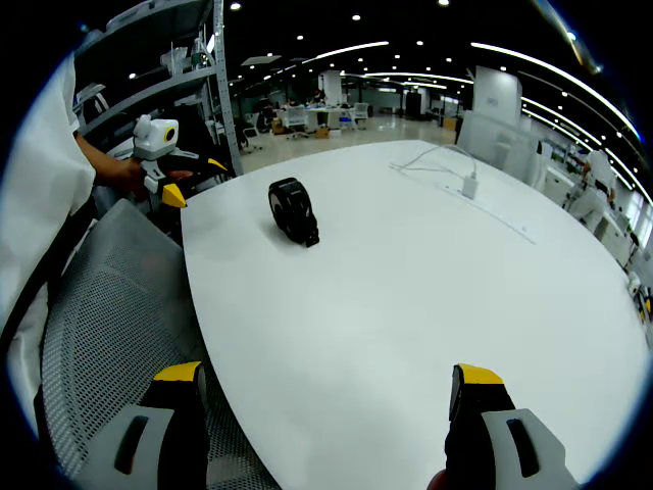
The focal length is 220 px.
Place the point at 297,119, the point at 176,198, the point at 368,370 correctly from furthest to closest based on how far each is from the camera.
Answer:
the point at 297,119
the point at 176,198
the point at 368,370

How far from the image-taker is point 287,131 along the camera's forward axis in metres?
4.035

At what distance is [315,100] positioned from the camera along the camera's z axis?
167.97 inches

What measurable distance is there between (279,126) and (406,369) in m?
5.008

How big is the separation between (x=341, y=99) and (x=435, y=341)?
5.976 m

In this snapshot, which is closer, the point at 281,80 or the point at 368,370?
the point at 368,370

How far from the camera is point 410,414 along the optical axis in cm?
13.9

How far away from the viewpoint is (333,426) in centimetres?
13.9

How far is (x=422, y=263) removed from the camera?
265 millimetres

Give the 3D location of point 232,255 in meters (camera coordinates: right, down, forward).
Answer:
(-0.143, -0.006, 0.297)

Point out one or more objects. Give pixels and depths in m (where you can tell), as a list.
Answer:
- tape measure (292, 211): 0.299 m
- grey mesh chair seat (112, 307)

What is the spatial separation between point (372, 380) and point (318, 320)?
3.25 inches

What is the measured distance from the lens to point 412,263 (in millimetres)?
266

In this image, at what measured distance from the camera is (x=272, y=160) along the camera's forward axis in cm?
271.0

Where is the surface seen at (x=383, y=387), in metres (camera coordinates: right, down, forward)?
(0.047, 0.111, 0.162)

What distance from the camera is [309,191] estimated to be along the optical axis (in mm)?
438

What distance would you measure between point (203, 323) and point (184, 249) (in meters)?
0.198
